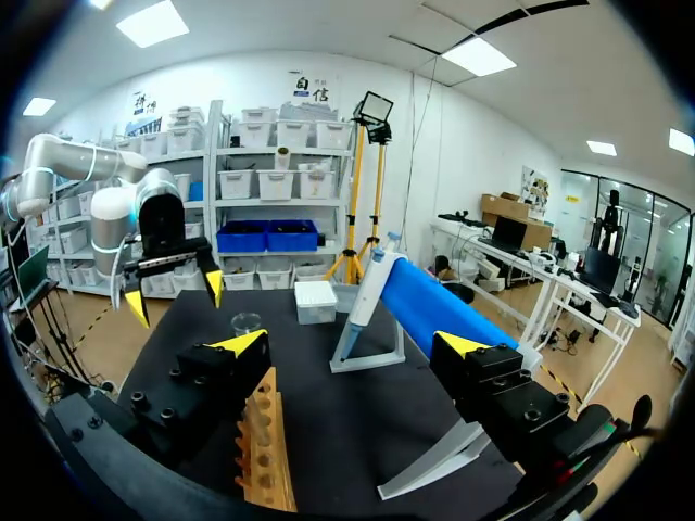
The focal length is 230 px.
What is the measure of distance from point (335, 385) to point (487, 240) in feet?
6.455

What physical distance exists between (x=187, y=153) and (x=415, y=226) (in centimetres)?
257.1

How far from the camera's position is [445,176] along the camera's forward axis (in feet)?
8.715

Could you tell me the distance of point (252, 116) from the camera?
59.44 inches

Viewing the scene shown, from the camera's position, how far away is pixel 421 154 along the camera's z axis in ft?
8.120

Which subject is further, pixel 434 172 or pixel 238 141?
pixel 434 172

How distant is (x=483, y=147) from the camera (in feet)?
8.806

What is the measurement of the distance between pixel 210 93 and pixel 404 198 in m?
2.522

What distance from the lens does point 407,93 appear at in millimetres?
2174

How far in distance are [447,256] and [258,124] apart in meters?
2.666

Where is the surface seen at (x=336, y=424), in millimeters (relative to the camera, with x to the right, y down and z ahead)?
(-27, 285, 305)

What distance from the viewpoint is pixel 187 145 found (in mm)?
1402

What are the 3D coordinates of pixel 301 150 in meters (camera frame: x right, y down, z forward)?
(-0.400, -0.816, 1.638)

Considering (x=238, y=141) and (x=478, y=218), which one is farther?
(x=478, y=218)

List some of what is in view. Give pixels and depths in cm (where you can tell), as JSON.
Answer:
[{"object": "beaker", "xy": [248, 322]}, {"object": "white tip box", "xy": [316, 300], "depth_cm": 58.7}]

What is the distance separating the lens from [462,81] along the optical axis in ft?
6.637

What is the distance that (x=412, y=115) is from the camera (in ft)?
7.474

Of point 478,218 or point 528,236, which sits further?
point 478,218
